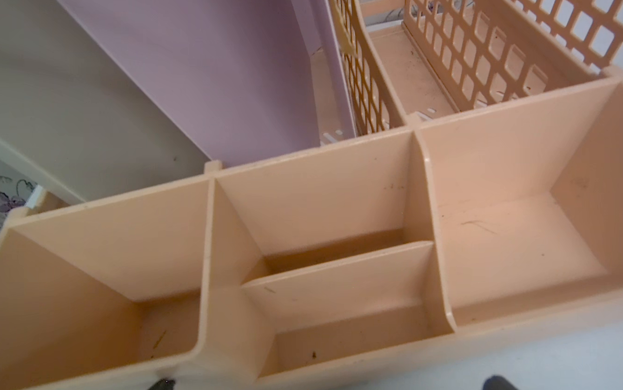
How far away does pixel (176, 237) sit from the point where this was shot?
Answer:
around 13.3 centimetres
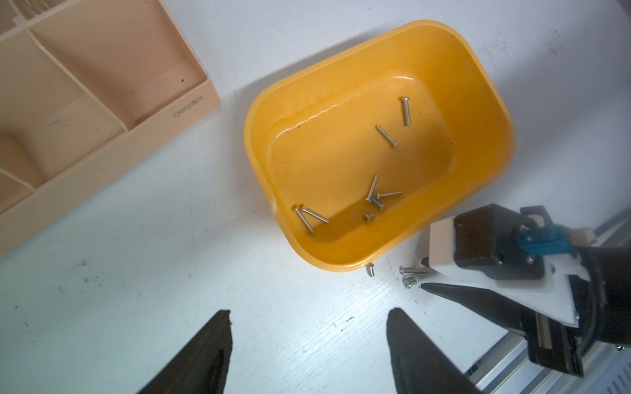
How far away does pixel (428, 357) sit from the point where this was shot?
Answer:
around 6.6 centimetres
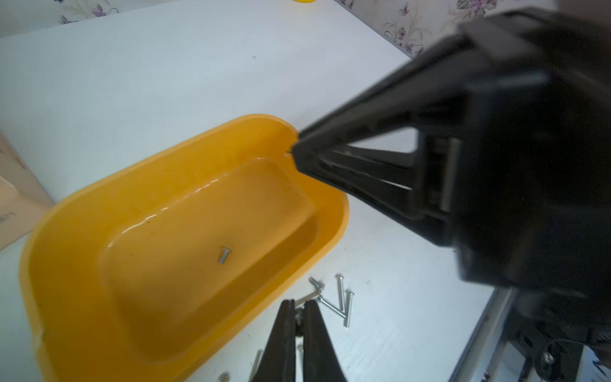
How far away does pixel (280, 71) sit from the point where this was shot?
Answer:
around 38.3 centimetres
